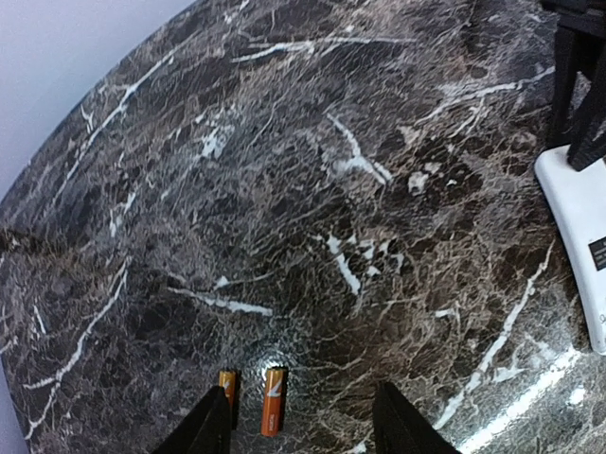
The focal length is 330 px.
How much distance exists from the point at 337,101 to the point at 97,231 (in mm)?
242

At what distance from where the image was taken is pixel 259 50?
27.1 cm

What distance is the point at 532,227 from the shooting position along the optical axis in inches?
6.50

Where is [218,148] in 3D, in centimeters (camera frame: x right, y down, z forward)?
(-6.1, -6.4, 24.9)

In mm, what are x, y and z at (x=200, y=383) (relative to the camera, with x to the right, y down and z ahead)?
(-65, 106, 198)

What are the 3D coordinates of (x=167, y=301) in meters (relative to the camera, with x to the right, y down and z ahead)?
(-0.094, 0.054, 0.223)

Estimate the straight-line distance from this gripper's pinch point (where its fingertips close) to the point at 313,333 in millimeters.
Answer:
96

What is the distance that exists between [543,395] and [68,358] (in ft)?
1.234

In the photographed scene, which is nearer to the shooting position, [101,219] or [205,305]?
[205,305]

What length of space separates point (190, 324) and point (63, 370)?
16.7 centimetres

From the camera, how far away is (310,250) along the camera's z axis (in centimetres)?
20.4

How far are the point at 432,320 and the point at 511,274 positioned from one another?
57mm

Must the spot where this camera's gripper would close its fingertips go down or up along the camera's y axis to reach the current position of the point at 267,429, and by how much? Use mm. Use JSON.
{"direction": "down", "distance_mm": 66}

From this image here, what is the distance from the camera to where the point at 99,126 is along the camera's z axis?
1.035 ft

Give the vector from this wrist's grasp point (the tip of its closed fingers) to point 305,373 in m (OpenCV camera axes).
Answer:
(0.004, 0.033, 0.089)

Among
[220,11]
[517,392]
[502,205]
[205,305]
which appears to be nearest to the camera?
[517,392]

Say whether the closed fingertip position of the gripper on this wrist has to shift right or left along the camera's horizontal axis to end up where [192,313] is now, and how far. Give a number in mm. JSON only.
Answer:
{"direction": "left", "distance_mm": 74}

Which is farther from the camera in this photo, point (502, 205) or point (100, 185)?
point (100, 185)

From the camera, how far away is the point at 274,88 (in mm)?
251

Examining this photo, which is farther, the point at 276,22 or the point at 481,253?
the point at 276,22

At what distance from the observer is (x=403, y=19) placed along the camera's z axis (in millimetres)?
237

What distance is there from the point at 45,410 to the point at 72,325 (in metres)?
0.113

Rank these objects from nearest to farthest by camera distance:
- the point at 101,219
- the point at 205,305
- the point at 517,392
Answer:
the point at 517,392, the point at 205,305, the point at 101,219

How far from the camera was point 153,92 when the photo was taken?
0.300 meters

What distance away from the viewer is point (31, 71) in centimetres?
29.9

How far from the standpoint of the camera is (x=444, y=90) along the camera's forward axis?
20.8 centimetres

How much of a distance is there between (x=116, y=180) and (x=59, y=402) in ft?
0.762
